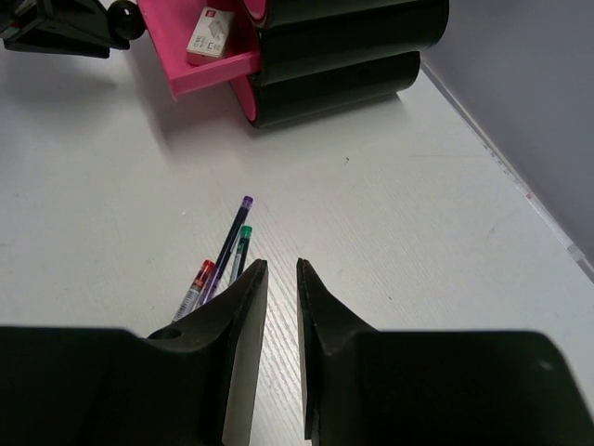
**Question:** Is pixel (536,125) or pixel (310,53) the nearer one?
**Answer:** Closer: pixel (310,53)

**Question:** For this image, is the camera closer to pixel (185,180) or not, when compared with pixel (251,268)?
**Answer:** No.

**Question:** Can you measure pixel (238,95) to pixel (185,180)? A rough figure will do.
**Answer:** ~0.11 m

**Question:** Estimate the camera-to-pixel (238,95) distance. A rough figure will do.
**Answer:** It's 0.39 m away.

